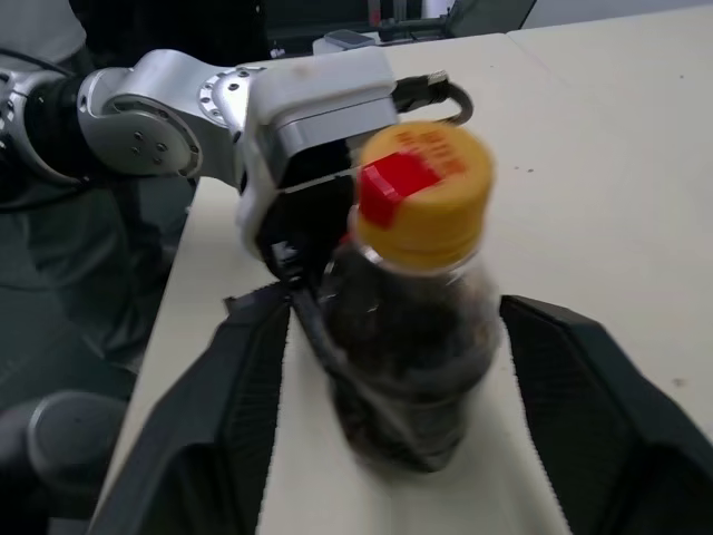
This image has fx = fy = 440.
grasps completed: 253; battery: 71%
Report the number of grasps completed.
253 grasps
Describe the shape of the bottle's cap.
Round, a short cylinder
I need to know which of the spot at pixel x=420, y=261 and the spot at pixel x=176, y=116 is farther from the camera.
The spot at pixel x=176, y=116
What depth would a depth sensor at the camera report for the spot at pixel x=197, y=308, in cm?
~28.3 cm
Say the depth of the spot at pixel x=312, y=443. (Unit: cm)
~21.0 cm
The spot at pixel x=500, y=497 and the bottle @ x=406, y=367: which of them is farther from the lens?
The spot at pixel x=500, y=497
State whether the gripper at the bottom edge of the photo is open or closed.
The gripper is open, with its two dark jaws spread apart.
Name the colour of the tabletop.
Off-white
